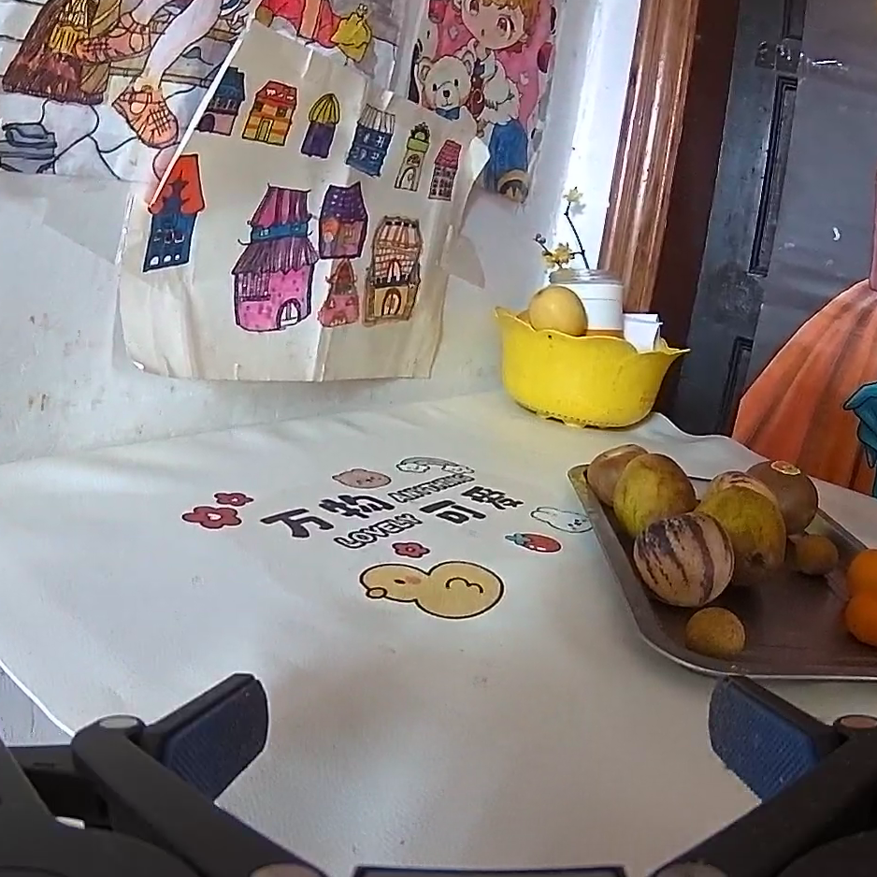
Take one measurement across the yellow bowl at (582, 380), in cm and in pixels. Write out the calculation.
Physical size: about 16.8 cm
Edges: (501, 359), (657, 392)
Apparent size = sqrt((657 - 501)^2 + (392 - 359)^2) = 159 px
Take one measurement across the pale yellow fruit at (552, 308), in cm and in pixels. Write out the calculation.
Physical size: about 5.6 cm
Edges: (529, 304), (585, 314)
Apparent size = sqrt((585 - 529)^2 + (314 - 304)^2) = 57 px
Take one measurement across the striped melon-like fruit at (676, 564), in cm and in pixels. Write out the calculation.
Physical size: about 4.8 cm
Edges: (643, 581), (729, 538)
Apparent size = sqrt((729 - 643)^2 + (581 - 538)^2) = 96 px
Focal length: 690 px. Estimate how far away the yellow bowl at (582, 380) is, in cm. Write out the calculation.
Distance from the camera = focal length * physical size / apparent size = 690 * 16.8 / 159 = 72.9 cm
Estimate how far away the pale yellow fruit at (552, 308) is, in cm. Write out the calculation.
Distance from the camera = focal length * physical size / apparent size = 690 * 5.6 / 57 = 67.8 cm
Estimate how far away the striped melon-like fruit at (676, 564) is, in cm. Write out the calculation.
Distance from the camera = focal length * physical size / apparent size = 690 * 4.8 / 96 = 34.5 cm
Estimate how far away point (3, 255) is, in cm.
30.6
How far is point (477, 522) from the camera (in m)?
0.414
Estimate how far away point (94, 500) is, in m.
0.332
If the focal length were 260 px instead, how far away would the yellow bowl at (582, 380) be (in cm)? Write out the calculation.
Distance from the camera = focal length * physical size / apparent size = 260 * 16.8 / 159 = 27.5 cm
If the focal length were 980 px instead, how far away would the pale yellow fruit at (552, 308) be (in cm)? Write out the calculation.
Distance from the camera = focal length * physical size / apparent size = 980 * 5.6 / 57 = 96.3 cm
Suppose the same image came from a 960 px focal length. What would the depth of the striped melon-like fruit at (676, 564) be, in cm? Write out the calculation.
Distance from the camera = focal length * physical size / apparent size = 960 * 4.8 / 96 = 48.0 cm
